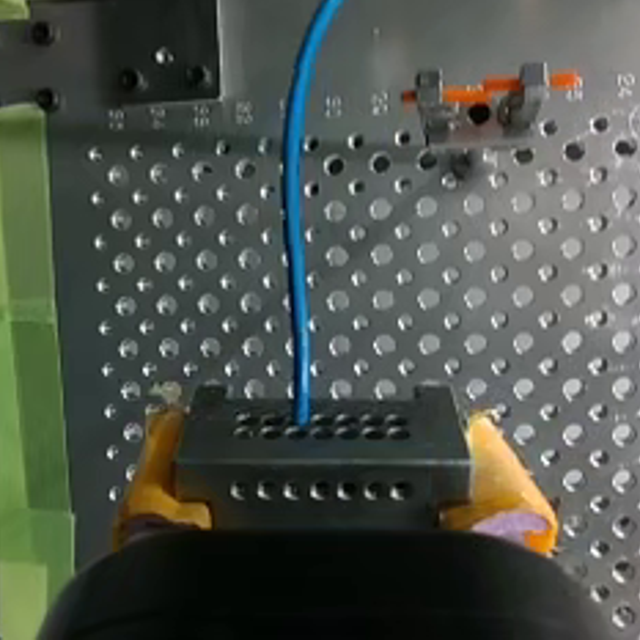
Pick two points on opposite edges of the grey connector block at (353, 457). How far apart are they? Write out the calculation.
Real size ≈ 4.0 cm
Edges: (177, 457), (468, 457)
Size in the image = 468 - 177 = 291 px
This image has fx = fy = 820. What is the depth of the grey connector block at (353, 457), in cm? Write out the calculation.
Distance from the camera = focal length · real size / size in the image = 820 · 4.0 / 291 = 11.3 cm
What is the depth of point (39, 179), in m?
0.39
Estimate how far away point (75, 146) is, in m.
0.38
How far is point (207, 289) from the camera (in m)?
0.38
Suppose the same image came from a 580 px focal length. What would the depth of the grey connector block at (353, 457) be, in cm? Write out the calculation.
Distance from the camera = focal length · real size / size in the image = 580 · 4.0 / 291 = 8.0 cm
